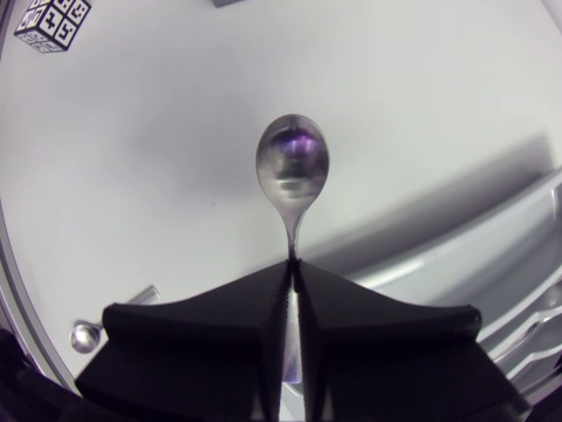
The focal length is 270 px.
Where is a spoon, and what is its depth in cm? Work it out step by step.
Pixel: (292, 158)
Edge pixels: (262, 188), (322, 188)
Span in pixels = 322 − 262 = 60 px
Real span ≈ 2.2 cm
Distance from the camera = focal length × real span / span in pixels = 270 × 2.2 / 60 = 9.9 cm
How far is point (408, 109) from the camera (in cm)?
19.0
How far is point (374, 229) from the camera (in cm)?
18.8
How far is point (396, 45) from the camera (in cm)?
18.9
